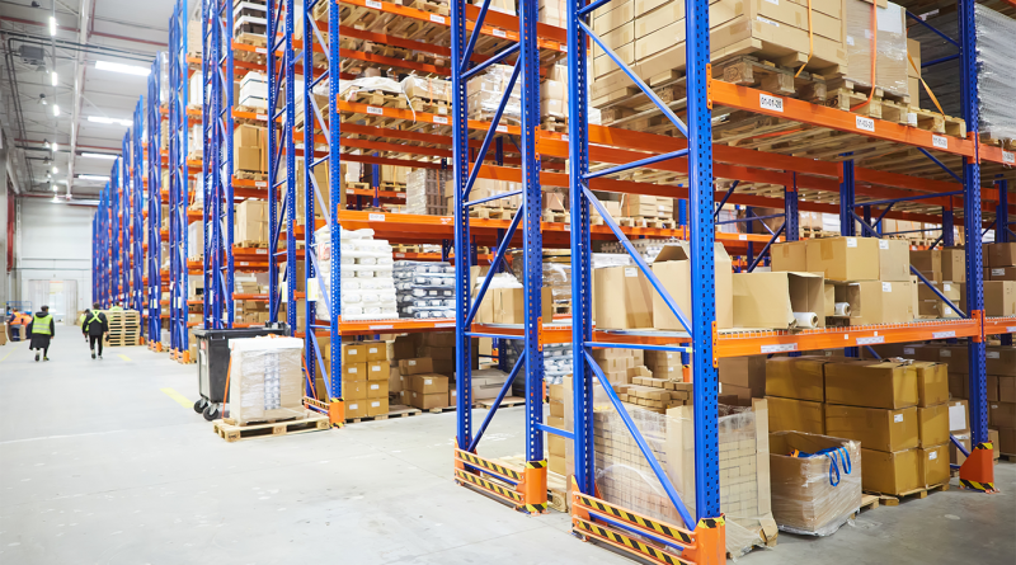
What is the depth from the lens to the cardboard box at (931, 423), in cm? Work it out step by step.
Edges: (932, 405), (932, 446)
Physical size across the view ≈ 32.1 cm
Apparent size = 446 - 405 = 41 px
Focal length ≈ 670 px
Depth = focal length · physical size / apparent size = 670 · 32.1 / 41 = 524.6 cm
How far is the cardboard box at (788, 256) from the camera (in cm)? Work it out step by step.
Edges: (771, 256), (806, 256)
Physical size across the view ≈ 28.1 cm
Apparent size = 806 - 771 = 35 px
Depth = focal length · physical size / apparent size = 670 · 28.1 / 35 = 537.9 cm
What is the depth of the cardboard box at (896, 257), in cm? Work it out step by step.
Edges: (894, 239), (894, 281)
Physical size across the view ≈ 31.4 cm
Apparent size = 281 - 239 = 42 px
Depth = focal length · physical size / apparent size = 670 · 31.4 / 42 = 500.9 cm
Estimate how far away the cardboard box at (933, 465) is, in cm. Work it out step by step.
Edges: (934, 446), (933, 485)
Physical size across the view ≈ 30.7 cm
Apparent size = √((934 - 933)² + (485 - 446)²) = 39 px
Depth = focal length · physical size / apparent size = 670 · 30.7 / 39 = 527.4 cm
